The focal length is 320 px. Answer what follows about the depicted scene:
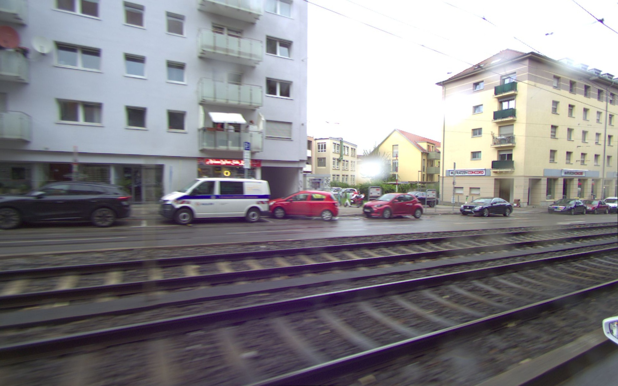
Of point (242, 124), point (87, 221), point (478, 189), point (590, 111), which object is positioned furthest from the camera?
point (590, 111)

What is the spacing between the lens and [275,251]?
7510 millimetres

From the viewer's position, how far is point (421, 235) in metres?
11.1

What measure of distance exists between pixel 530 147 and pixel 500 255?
34686 mm

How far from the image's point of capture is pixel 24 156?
619 inches

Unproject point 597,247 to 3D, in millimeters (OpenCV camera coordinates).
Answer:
(8072, 1411, 8931)

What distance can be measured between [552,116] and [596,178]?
47.2ft

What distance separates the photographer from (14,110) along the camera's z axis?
15273mm

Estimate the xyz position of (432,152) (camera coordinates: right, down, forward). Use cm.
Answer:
(2278, -778, 5971)

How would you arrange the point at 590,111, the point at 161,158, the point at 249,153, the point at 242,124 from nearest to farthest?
the point at 249,153, the point at 161,158, the point at 242,124, the point at 590,111

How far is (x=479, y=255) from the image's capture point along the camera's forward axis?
25.4 feet

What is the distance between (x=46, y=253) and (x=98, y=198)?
604 cm

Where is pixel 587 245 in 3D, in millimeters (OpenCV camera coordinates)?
(8701, 1536, 9989)

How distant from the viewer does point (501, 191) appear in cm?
3947

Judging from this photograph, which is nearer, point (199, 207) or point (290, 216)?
point (199, 207)

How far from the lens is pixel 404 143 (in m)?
60.2

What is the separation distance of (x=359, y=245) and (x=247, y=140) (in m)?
10.3

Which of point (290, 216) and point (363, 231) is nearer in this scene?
point (363, 231)

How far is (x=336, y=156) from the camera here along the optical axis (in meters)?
67.3

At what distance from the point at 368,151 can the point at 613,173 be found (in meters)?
36.7

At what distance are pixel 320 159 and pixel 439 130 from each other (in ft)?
89.8

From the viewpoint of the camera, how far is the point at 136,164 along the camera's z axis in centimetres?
1912

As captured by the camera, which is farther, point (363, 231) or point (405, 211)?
point (405, 211)
